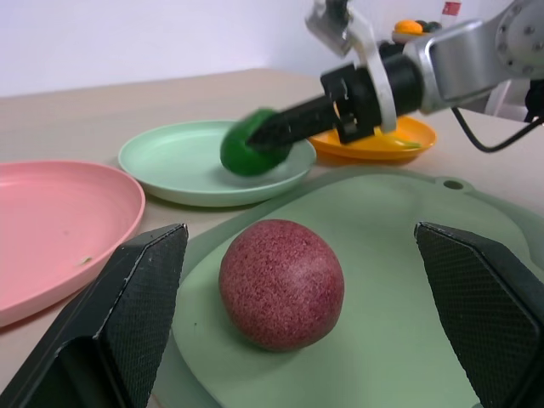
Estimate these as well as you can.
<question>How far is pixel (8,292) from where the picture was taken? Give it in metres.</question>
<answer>0.189m</answer>
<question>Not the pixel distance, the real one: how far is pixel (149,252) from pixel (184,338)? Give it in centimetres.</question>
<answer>11.0cm</answer>
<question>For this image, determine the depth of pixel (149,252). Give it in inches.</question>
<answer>3.0in</answer>
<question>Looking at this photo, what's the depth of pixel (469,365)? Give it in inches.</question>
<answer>3.0in</answer>
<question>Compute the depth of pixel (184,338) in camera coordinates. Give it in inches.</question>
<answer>6.6in</answer>
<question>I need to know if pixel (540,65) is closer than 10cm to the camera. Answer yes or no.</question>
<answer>No</answer>
